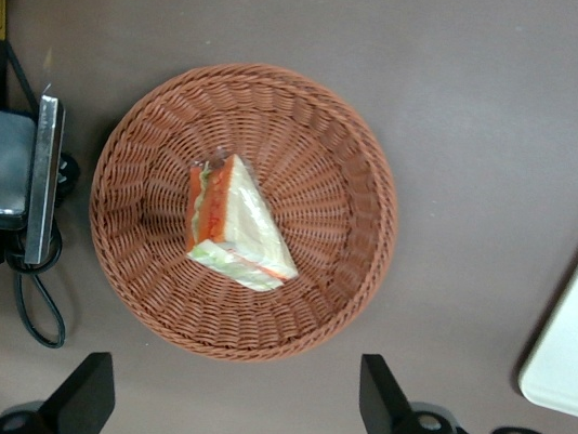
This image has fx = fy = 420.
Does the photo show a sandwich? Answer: yes
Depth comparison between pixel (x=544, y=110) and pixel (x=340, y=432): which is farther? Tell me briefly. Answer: It would be pixel (x=340, y=432).
